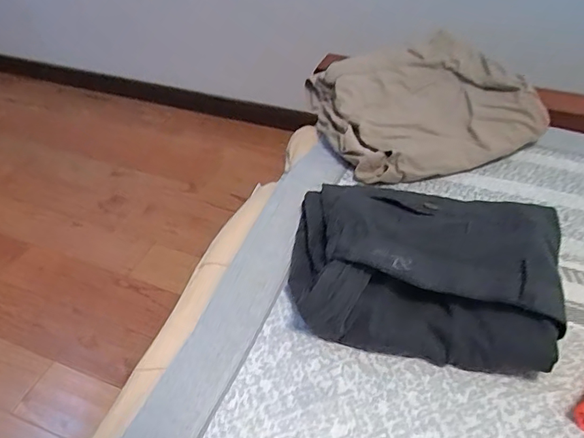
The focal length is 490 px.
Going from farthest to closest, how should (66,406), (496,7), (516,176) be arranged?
(66,406), (516,176), (496,7)

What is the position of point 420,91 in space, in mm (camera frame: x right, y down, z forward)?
(179, -177, 682)

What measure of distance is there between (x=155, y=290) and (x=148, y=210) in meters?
0.320

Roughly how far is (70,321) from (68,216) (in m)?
0.415

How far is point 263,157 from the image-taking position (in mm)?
1550

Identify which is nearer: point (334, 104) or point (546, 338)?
point (546, 338)

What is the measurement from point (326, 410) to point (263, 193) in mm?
296

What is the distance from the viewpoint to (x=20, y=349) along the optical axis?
43.21 inches

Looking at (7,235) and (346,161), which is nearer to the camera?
(346,161)

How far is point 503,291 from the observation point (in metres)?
0.399

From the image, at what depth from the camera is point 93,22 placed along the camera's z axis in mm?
1608

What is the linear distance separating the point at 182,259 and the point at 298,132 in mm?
695

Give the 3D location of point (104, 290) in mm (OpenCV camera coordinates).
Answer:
(-459, 176, 1202)

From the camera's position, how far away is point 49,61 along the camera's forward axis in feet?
6.537

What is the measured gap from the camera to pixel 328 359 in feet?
1.445

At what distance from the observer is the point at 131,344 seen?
3.599 feet

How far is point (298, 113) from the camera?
1.538 metres

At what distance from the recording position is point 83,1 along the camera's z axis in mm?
1562

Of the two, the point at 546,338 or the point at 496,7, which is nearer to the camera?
the point at 546,338

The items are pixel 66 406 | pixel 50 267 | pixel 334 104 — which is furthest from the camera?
pixel 50 267

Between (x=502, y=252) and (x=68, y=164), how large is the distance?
1.510 m

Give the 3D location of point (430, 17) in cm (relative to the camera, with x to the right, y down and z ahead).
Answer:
(16.5, -24.1, 58.7)

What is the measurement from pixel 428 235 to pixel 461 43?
0.333m
